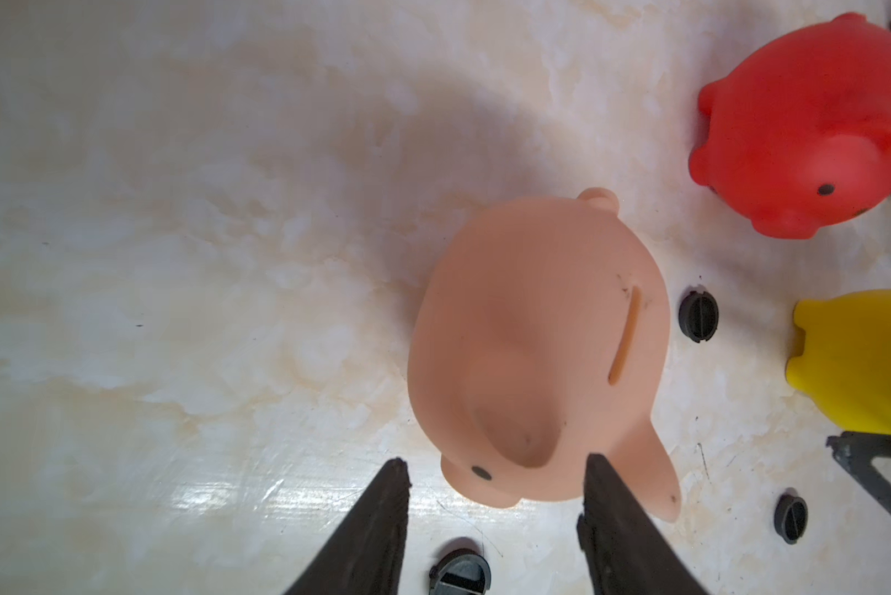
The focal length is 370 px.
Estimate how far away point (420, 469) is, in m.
0.199
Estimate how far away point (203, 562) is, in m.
0.162
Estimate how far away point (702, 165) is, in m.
0.264
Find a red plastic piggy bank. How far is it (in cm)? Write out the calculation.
Location: (809, 148)
Edges: (778, 38), (840, 221)
Size in pixels = sqrt((840 - 778)^2 + (221 - 38)^2) = 193 px
Physical size: about 11.0 cm
Distance from the camera = focal length * physical size / size in pixels = 370 * 11.0 / 193 = 21.1 cm
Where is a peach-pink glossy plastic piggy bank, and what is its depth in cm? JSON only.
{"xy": [544, 316], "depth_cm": 11.4}
